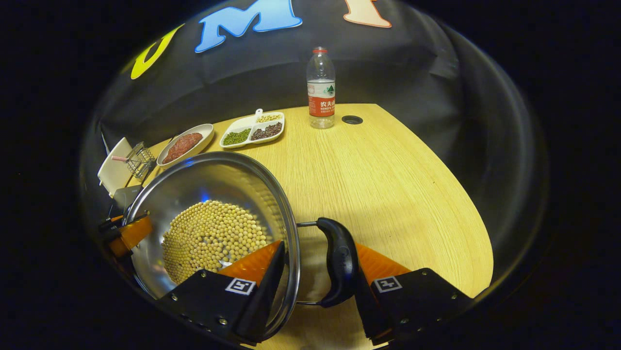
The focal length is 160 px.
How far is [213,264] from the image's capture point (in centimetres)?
13.2

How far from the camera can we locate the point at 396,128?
33.7 centimetres

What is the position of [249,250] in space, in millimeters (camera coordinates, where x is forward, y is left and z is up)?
(151, 71, -93)

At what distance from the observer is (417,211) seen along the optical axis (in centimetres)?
17.1

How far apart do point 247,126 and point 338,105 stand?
306 millimetres

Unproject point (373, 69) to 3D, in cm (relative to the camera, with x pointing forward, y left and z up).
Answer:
(35.4, -20.1, 40.3)

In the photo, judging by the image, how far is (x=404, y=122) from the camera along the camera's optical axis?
484 millimetres

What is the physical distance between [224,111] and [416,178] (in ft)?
1.901

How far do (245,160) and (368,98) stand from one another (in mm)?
500

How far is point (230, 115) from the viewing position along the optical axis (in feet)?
1.464

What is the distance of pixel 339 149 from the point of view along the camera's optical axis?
0.913 ft

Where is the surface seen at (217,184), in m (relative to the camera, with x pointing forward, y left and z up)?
(0.193, 0.133, -0.009)

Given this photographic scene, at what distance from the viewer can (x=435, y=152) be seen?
0.477m

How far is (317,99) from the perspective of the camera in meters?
0.292

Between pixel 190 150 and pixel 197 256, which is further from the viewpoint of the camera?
pixel 190 150

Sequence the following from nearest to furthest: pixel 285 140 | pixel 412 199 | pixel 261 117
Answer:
pixel 412 199
pixel 285 140
pixel 261 117

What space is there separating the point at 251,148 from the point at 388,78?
0.505 m

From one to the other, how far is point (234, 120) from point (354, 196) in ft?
1.550

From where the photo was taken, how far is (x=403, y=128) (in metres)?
0.337

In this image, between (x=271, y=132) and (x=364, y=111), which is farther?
(x=364, y=111)

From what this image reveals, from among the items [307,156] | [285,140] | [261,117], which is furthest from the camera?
[261,117]

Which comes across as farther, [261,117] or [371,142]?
[261,117]

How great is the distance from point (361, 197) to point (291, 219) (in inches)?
4.67
